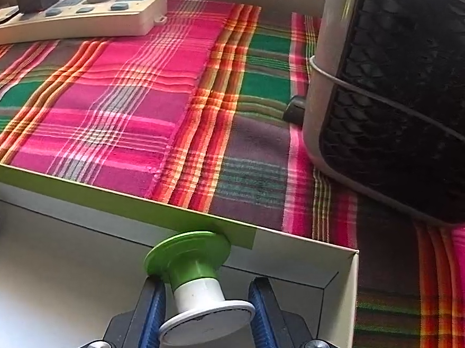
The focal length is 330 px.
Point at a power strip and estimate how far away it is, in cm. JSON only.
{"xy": [130, 14], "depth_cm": 25.8}
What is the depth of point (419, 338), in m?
0.117
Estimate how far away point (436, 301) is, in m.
0.126
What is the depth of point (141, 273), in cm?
13.6
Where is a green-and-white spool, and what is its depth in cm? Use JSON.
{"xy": [189, 260], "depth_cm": 11.2}
